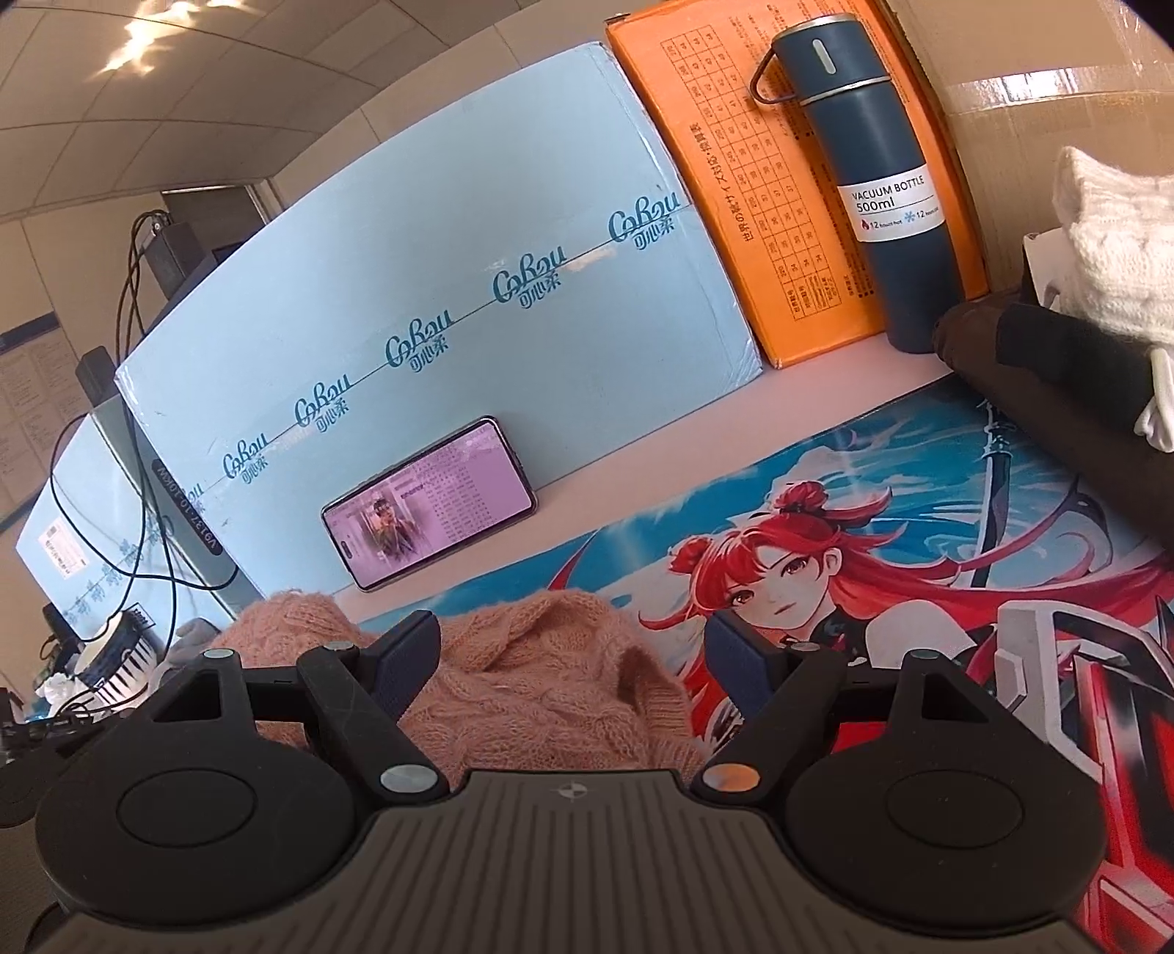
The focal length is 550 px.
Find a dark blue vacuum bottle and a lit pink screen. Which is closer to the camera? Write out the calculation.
Dark blue vacuum bottle: pixel (888, 191), depth ≈ 24.8 cm
Lit pink screen: pixel (434, 514), depth ≈ 39.0 cm
Comparison: 24.8 < 39.0
Answer: dark blue vacuum bottle
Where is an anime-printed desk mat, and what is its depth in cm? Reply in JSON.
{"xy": [844, 514], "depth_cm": 21.9}
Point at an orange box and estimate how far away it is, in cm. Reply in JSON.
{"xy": [778, 221], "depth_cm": 33.0}
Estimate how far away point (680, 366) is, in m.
0.38
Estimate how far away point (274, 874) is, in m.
0.04
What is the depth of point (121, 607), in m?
0.52
